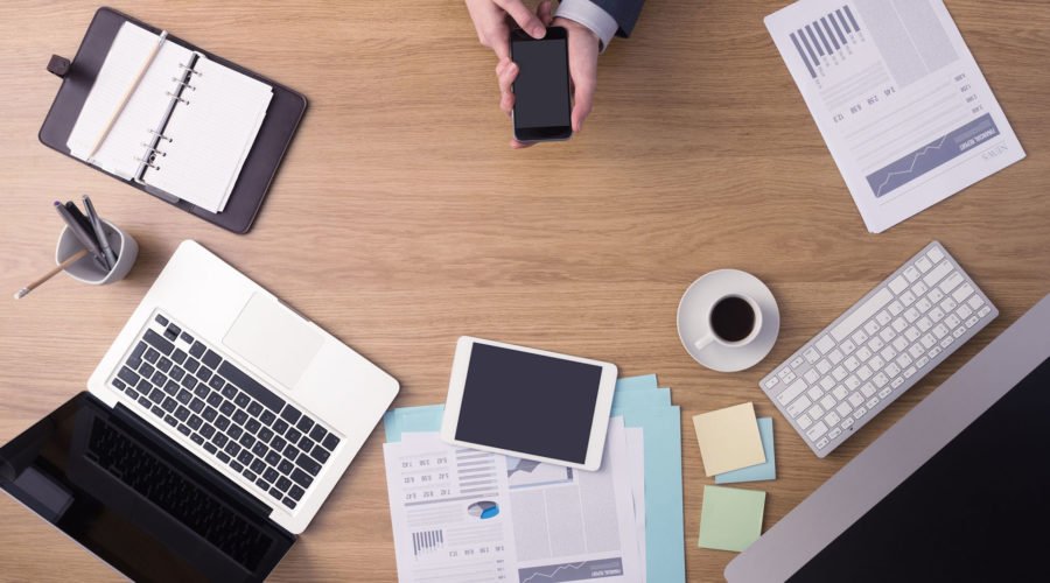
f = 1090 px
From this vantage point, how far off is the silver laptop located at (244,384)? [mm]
1343 mm
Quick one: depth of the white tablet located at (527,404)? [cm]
133.2 cm
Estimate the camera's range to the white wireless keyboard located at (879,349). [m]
1.310 m
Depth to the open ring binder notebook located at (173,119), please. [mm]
1354 mm
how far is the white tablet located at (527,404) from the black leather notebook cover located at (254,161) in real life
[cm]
45.1 cm
